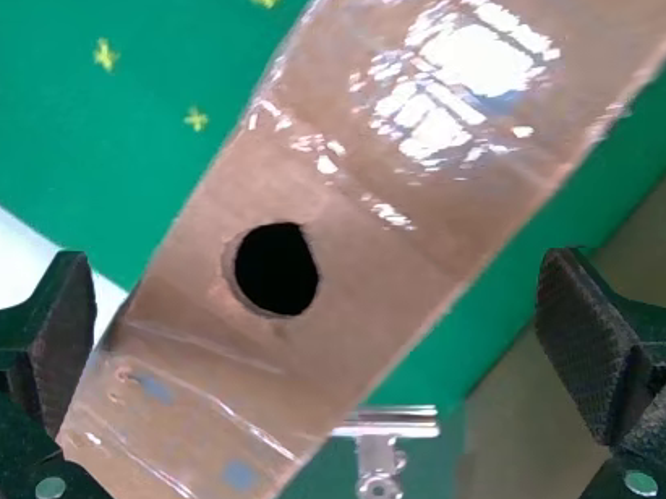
Query: depth from camera for point x=7, y=238
(in cm) Answer in a sentence.
Result: It's roughly 46.8 cm from the lens.
Query: Estimate the distance that separates point x=7, y=238 and point x=149, y=15. (in cm) Tell me briefly.
Result: Estimated: 20.6 cm.
Query: Measure point x=17, y=120 to point x=123, y=78, straight line. (in cm) Answer in a sentence.
Result: I get 7.7 cm.
Query: Distance of point x=38, y=26 relative to point x=503, y=281? (in cm) Answer in a sentence.
Result: I'd say 28.6 cm.
Query: Could you estimate how far point x=17, y=120 is from the camera? (in cm) Tell me briefly.
Result: 39.7 cm or so.
